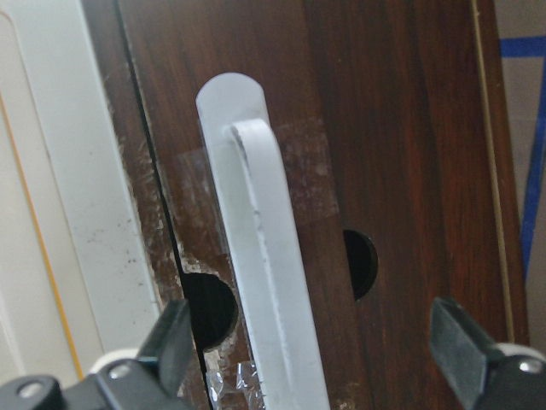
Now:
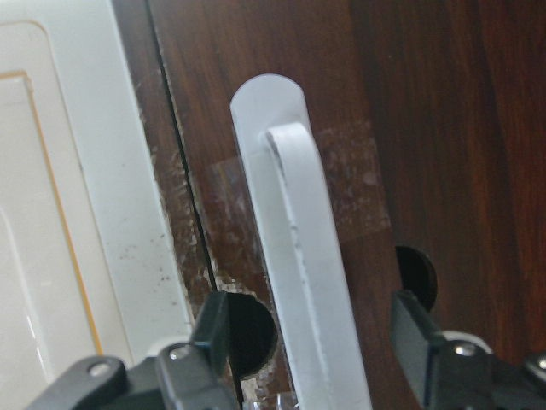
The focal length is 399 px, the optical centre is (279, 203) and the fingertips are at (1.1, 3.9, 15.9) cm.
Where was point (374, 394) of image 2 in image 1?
[324, 360]
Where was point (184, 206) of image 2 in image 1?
[151, 192]
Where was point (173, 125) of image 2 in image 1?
[141, 116]
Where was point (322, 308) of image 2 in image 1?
[281, 283]
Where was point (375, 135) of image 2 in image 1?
[326, 131]
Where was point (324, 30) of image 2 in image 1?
[281, 33]
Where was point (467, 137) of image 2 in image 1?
[405, 135]
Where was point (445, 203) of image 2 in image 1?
[386, 193]
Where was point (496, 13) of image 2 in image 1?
[431, 26]
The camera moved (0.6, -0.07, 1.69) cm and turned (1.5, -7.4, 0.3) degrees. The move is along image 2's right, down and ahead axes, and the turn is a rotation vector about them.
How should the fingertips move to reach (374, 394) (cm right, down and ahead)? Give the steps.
Same point in image 1: (324, 360)
Lens distortion: small
Corrected for the turn = (324, 360) rotated by (-1.5, 7.4, -0.3) degrees = (379, 376)
Disparity in y = 376 - 394 = -18 px
Pixels from centre = 376 - 203 = 173 px
Depth = (focal length · move down - pixels from centre · move ahead) / disparity = (399 · (-0.07) - 173 · 1.69) / (-18) = (-27.93 - 292.37) / (-18) = -320.3 / (-18) = 17.8 cm
Right of the camera = (x - centre x) · depth / focal length = (374 - 279) · 17.8 / 399 = 4.2 cm
Down from the camera = (y - centre y) · depth / focal length = (394 - 203) · 17.8 / 399 = 8.5 cm
Offset = (right, down, depth) - fingertips = (4.2, 8.5, 17.8) - (1.1, 3.9, 15.9) = (3.1, 4.6, 1.9) cm
Between the fingers? no
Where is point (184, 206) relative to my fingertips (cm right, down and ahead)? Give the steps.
Same point in image 1: (151, 192)
Lens distortion: small
Corrected for the turn = (151, 192) rotated by (-1.5, 7.4, -0.3) degrees = (206, 203)
Disparity in x = 206 - 184 = 22 px
Pixels from centre = 206 - 279 = -73 px
Depth = (focal length · move right - pixels from centre · move ahead) / disparity = (399 · 0.6 - (-73) · 1.69) / 22 = (239.4 - (-123.37)) / 22 = 362.77 / 22 = 16.5 cm
Right of the camera = (x - centre x) · depth / focal length = (184 - 279) · 16.5 / 399 = -3.9 cm
Down from the camera = (y - centre y) · depth / focal length = (206 - 203) · 16.5 / 399 = 0.1 cm
Offset = (right, down, depth) - fingertips = (-3.9, 0.1, 16.5) - (1.1, 3.9, 15.9) = (-5.0, -3.8, 0.6) cm
Between the fingers? no
